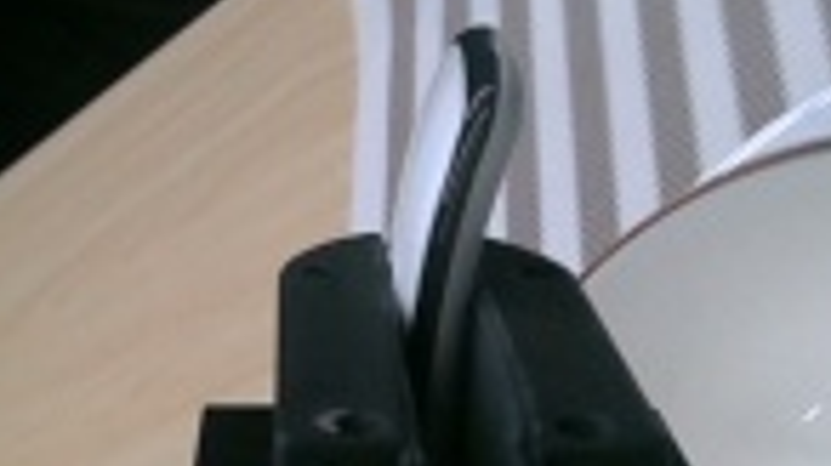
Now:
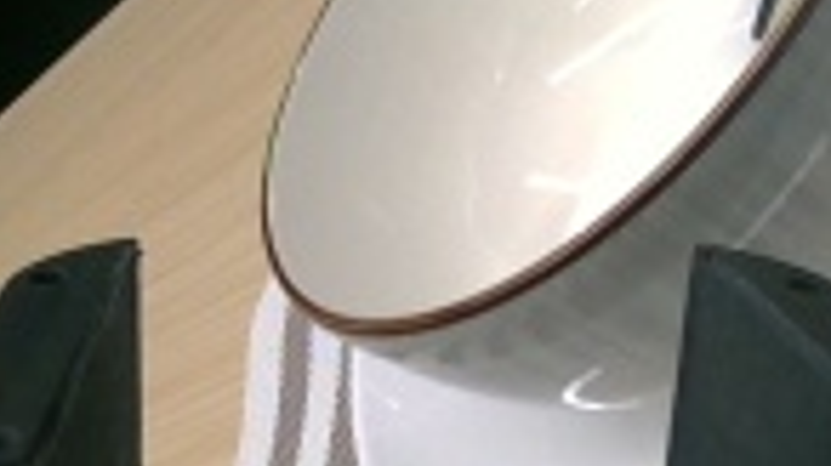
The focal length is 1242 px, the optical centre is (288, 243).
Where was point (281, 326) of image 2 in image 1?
out of view
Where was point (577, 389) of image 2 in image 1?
out of view
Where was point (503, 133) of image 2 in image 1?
out of view
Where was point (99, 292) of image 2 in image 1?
on the gripper
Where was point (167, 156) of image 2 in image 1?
[164, 348]
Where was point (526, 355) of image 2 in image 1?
out of view
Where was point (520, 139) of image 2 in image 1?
out of view
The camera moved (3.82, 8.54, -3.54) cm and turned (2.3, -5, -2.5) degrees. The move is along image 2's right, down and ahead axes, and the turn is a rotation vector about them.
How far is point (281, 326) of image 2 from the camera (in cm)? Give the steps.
In image 1: out of view, so can't triangulate
Depth by eye ≈ 33.1 cm
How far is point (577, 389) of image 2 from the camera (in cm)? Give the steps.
In image 1: out of view, so can't triangulate
Depth by eye ≈ 16.1 cm
